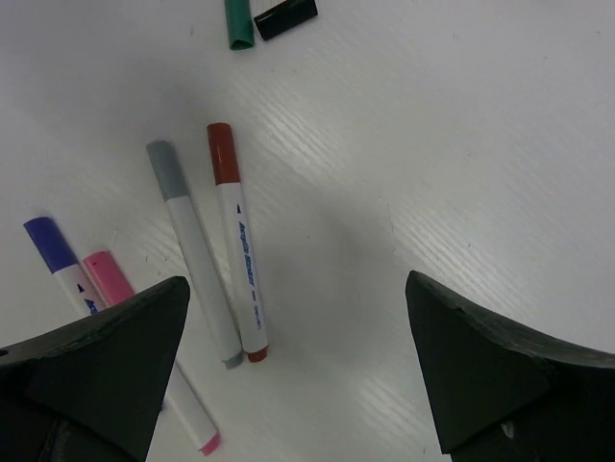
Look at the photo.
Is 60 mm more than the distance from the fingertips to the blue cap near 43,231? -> Nope
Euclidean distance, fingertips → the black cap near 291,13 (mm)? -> 130 mm
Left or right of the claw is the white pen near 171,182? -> Left
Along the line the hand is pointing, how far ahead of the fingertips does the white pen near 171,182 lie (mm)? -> 62 mm
